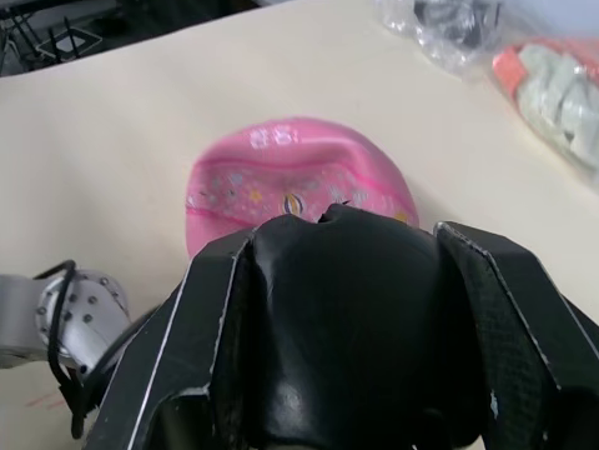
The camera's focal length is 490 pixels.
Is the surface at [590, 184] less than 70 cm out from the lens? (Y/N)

Y

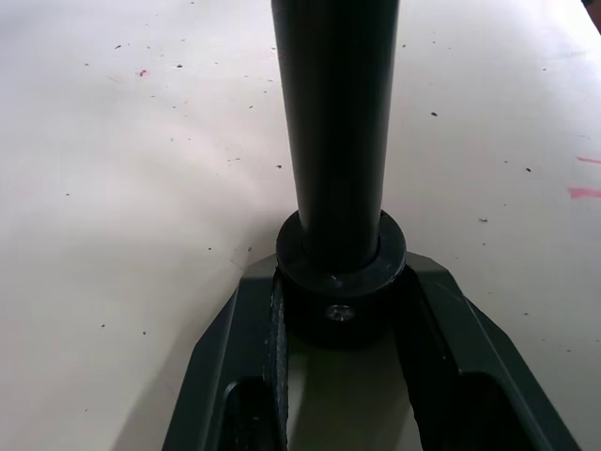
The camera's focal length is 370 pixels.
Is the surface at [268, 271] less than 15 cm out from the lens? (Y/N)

Y

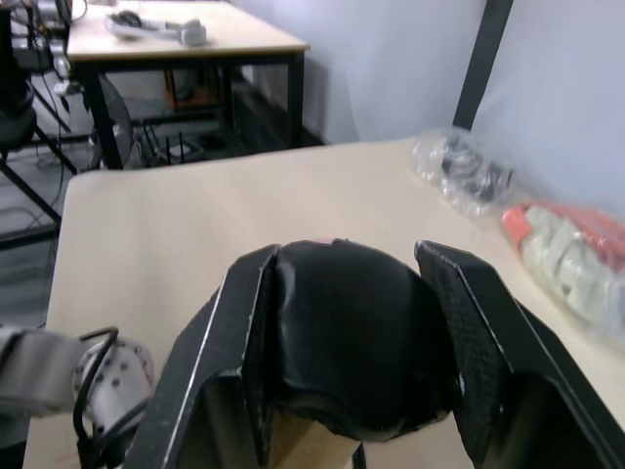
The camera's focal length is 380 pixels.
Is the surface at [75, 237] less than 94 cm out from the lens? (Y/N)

Y

